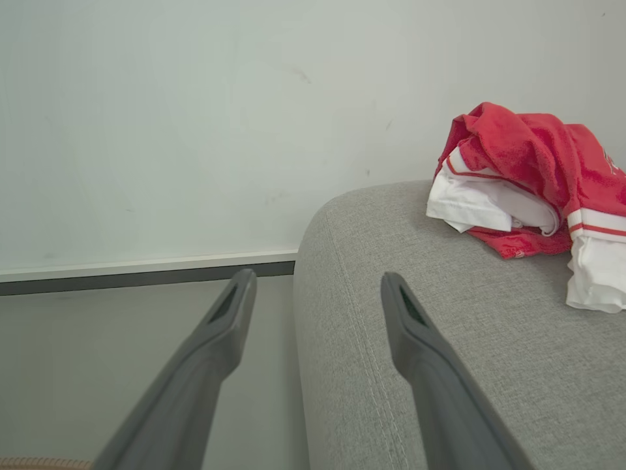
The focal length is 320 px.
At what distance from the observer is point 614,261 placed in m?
0.186

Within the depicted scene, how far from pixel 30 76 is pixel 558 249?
2.267 ft

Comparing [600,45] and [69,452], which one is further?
[600,45]

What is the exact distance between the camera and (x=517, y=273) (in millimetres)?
228

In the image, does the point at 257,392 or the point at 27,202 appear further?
the point at 27,202

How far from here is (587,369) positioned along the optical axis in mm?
165

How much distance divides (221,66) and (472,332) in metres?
0.493

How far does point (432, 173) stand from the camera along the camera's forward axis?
0.634 metres

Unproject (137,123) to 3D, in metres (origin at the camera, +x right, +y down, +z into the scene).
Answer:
(-0.287, -0.181, 0.517)

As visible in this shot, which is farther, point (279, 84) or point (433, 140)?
point (433, 140)

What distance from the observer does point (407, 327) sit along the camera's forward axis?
80 mm

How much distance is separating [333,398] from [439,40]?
0.541 meters

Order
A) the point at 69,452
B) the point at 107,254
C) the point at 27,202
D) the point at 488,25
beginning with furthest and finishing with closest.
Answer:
1. the point at 107,254
2. the point at 27,202
3. the point at 488,25
4. the point at 69,452

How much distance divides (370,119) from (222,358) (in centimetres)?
54.7

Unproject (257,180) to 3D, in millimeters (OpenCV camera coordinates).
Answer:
(-104, -101, 598)

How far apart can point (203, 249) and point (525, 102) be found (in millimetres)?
695

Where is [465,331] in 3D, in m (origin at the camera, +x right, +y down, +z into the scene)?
(0.097, 0.062, 0.199)

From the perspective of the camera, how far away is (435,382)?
6.6 centimetres

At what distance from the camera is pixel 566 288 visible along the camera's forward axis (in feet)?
0.690

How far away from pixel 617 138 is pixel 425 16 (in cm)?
51.6

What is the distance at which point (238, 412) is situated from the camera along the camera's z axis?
0.470 metres

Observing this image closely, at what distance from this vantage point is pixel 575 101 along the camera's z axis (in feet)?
1.889

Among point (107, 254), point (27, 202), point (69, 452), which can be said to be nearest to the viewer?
point (69, 452)
